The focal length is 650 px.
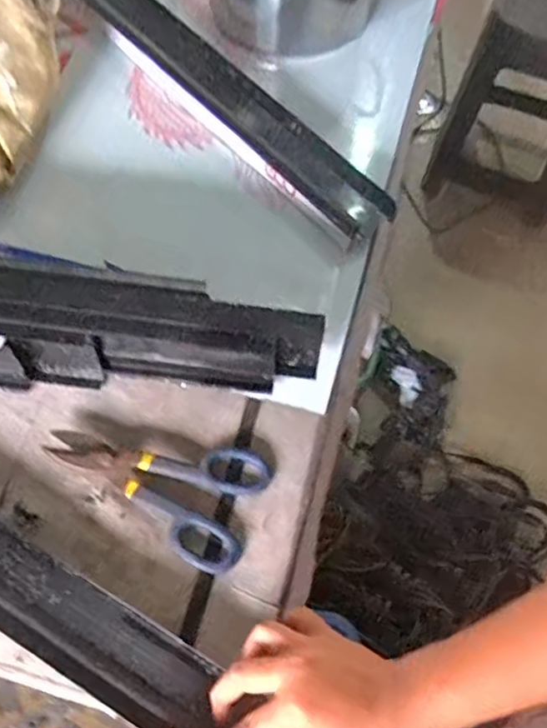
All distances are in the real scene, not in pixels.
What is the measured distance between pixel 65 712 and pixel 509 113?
1.99 m

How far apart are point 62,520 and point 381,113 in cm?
60.3

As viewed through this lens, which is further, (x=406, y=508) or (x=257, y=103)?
(x=406, y=508)

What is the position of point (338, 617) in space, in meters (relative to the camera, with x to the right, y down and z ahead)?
(0.107, 0.427, 1.018)

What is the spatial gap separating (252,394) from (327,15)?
530mm

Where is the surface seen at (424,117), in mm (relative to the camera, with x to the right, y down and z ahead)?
(425, -660, 1967)

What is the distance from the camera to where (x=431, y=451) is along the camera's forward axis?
1.47 m

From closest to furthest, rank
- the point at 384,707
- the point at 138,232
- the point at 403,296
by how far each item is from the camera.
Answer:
1. the point at 384,707
2. the point at 138,232
3. the point at 403,296

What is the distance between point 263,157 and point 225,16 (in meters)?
0.24

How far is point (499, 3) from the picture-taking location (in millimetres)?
1540

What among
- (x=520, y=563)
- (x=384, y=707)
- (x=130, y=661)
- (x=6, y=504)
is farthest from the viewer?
(x=520, y=563)

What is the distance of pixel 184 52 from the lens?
84.2cm

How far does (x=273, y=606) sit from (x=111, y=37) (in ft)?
2.29

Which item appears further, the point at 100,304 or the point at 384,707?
the point at 100,304

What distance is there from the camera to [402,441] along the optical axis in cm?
146.5

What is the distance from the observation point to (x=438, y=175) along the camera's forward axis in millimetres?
1819

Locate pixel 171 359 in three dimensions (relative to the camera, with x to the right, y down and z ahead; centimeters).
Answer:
(-9.4, 0.3, 60.6)

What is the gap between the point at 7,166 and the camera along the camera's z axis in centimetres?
72.3

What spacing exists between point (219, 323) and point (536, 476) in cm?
120.4

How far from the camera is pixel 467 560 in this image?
50.67 inches

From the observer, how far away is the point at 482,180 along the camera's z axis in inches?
71.55

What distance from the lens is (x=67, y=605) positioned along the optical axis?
0.49 meters

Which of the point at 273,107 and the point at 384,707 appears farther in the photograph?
the point at 273,107
